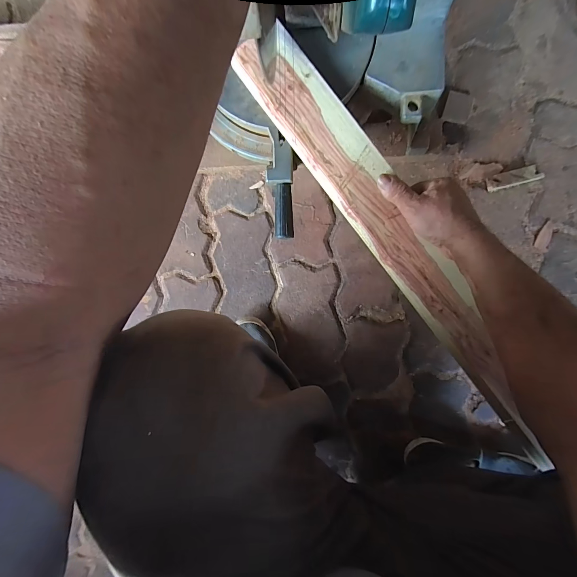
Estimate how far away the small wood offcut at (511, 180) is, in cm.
50.5
